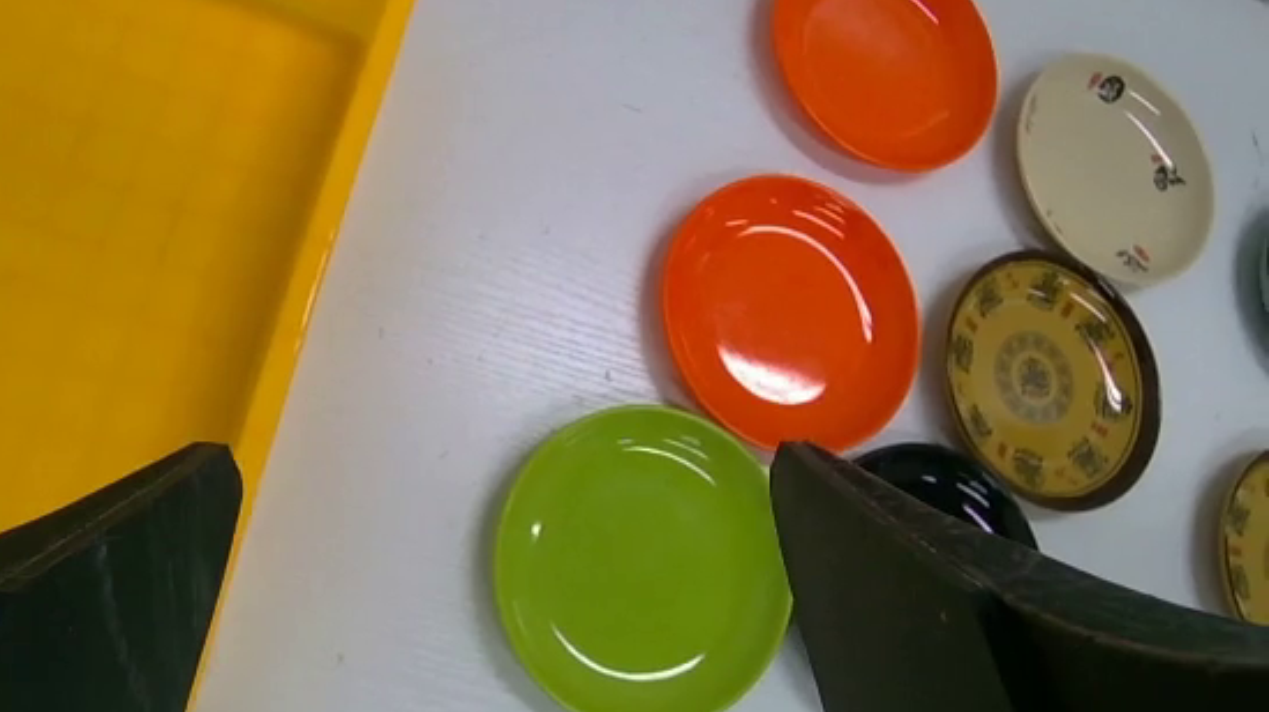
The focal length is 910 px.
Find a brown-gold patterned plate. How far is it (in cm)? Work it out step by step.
Location: (1050, 366)
Edges: (1009, 255), (1094, 507)
Span in pixels = sqrt((1094 - 1009)**2 + (507 - 255)**2) = 266 px
True span ~ 14.8 cm
Depth = focal length * true span / span in pixels = 910 * 14.8 / 266 = 50.6 cm
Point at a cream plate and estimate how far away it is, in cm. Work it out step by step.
Location: (1117, 174)
Edges: (1059, 60), (1168, 277)
Span in pixels = sqrt((1168 - 1059)**2 + (277 - 60)**2) = 243 px
True span ~ 15.0 cm
Depth = focal length * true span / span in pixels = 910 * 15.0 / 243 = 56.2 cm
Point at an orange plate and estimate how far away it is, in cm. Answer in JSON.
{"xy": [881, 42], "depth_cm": 52.9}
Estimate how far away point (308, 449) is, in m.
0.407
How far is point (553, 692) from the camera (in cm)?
40.3
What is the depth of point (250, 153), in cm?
42.3
